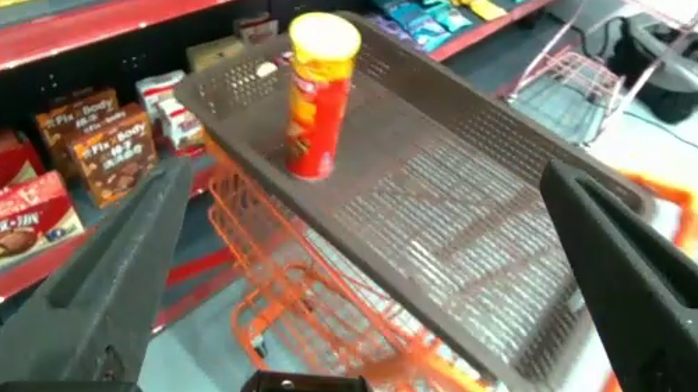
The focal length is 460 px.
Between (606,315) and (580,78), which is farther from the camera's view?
(580,78)

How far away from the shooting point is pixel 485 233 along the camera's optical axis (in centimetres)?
61.0

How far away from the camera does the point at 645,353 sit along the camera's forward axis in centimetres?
8.5

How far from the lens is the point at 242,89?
24.79 inches

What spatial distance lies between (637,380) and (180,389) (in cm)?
115.1

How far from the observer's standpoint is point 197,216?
1214mm

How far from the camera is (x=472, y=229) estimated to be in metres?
0.609

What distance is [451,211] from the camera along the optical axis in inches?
24.40

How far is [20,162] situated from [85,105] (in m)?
0.151

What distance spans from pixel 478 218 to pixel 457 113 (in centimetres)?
16.5

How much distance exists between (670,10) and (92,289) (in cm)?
208.0

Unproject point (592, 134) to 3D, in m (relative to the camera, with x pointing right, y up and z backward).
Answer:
(1.034, 0.263, -1.986)

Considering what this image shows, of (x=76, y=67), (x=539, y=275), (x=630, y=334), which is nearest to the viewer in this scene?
(x=630, y=334)

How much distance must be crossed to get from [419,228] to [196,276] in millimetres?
745

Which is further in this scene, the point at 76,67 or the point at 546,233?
the point at 76,67

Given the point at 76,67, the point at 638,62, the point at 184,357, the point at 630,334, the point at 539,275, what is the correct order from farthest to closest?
1. the point at 638,62
2. the point at 184,357
3. the point at 76,67
4. the point at 539,275
5. the point at 630,334

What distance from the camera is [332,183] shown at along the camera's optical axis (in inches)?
23.92

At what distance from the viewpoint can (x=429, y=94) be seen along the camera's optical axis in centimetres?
69.7

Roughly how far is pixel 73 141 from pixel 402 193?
0.512 m

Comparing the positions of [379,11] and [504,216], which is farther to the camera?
[379,11]

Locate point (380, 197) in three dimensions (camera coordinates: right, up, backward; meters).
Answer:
(0.040, -0.001, -0.609)

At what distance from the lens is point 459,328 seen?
0.440 m

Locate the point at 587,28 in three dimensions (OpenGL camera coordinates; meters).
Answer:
(1.073, 0.759, -2.092)
